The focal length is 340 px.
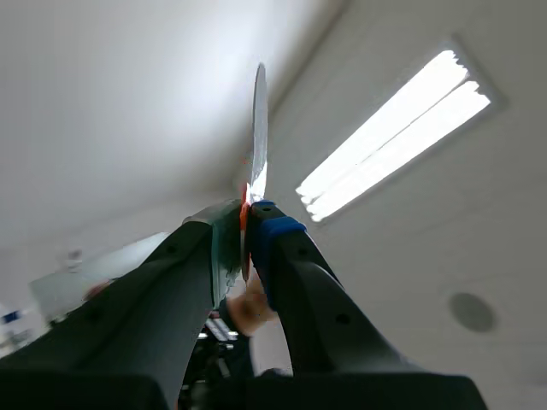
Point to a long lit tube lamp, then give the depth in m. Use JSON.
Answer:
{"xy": [397, 128], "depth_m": 1.374}

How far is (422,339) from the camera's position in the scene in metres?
1.67

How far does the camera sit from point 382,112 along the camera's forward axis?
140.8 cm

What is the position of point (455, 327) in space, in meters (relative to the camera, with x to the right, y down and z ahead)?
(0.795, 0.559, 1.486)

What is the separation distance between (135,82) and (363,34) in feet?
3.04

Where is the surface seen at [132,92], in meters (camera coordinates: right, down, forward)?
(-0.573, -0.434, 1.303)

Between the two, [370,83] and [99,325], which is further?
[370,83]

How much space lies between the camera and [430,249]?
1455mm

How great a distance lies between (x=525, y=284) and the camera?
3.896 feet

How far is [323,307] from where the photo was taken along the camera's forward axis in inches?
2.68

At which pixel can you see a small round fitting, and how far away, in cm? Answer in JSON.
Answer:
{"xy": [470, 312], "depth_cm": 140.5}

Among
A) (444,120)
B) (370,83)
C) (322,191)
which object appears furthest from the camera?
(322,191)

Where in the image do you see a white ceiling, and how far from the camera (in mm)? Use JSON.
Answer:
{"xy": [112, 77], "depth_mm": 1188}

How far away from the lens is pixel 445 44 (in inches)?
44.10

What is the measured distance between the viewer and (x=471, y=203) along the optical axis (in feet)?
4.07

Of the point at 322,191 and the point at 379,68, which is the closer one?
the point at 379,68

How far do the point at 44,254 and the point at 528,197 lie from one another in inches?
101.02

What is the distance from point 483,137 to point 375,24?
599 millimetres

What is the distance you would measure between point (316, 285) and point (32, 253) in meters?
2.57

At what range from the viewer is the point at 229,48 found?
1330mm
